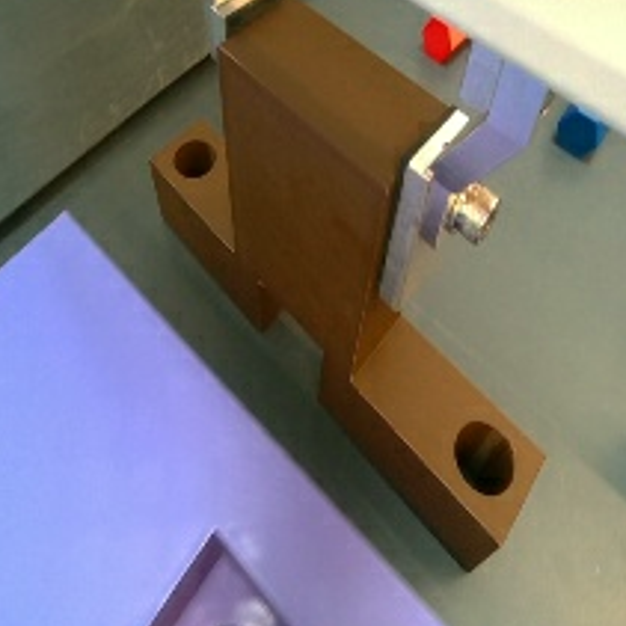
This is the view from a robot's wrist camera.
**If I'm looking through this camera, how far away is the spot at pixel (37, 313)?**
approximately 0.142 m

**Pick the farther one: the spot at pixel (428, 158) or the spot at pixel (48, 363).**
the spot at pixel (48, 363)

**camera-to-spot at pixel (387, 499) minus camera-to-spot at pixel (446, 161)?**
approximately 0.065 m

**Tell me the distance between the spot at pixel (387, 499) and the spot at pixel (443, 173).**
approximately 0.102 m

**Along the viewing direction, how far away is the spot at pixel (443, 173)?**
approximately 0.115 m

